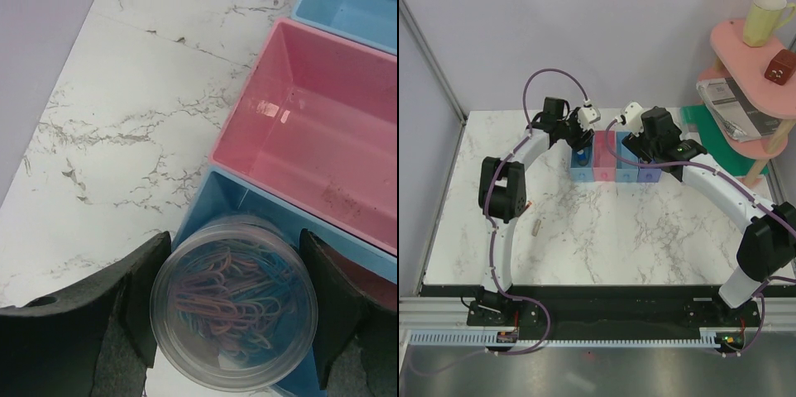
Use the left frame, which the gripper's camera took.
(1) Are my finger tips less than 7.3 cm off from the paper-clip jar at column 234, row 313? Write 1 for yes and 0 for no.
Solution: 1
